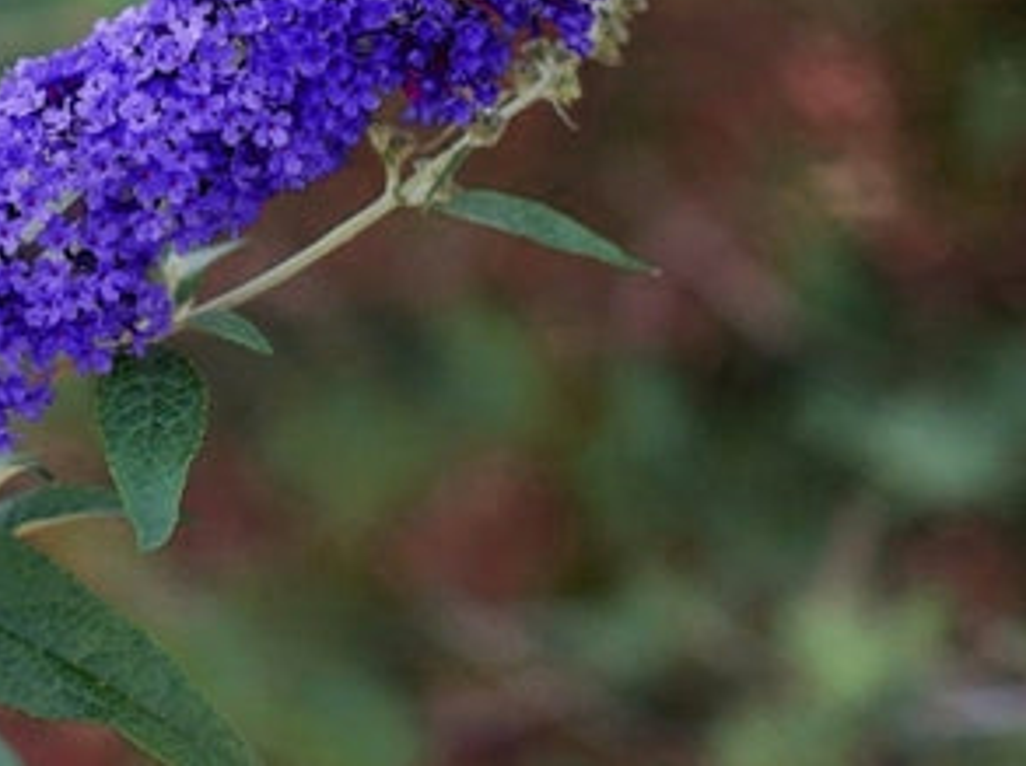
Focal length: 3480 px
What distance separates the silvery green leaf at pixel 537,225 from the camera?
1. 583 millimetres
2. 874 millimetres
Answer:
1
